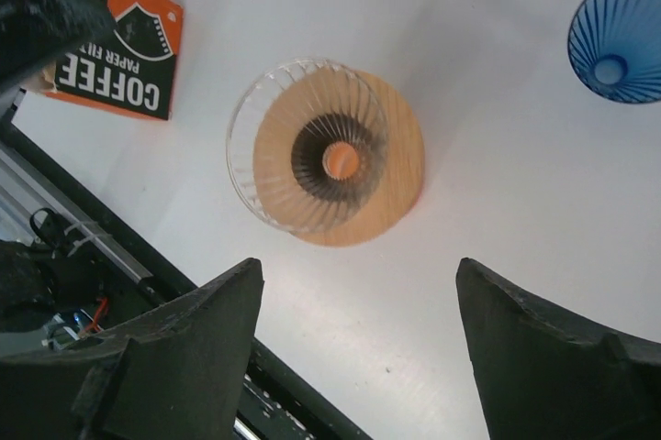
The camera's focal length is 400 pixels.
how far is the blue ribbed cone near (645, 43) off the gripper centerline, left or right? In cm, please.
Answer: Around 21.2 cm to the right.
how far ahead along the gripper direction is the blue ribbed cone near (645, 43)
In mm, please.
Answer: 204 mm in the pointing direction.
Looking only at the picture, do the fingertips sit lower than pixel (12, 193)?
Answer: Yes.
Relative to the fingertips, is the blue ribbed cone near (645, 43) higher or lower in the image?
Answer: The blue ribbed cone near (645, 43) is higher in the image.
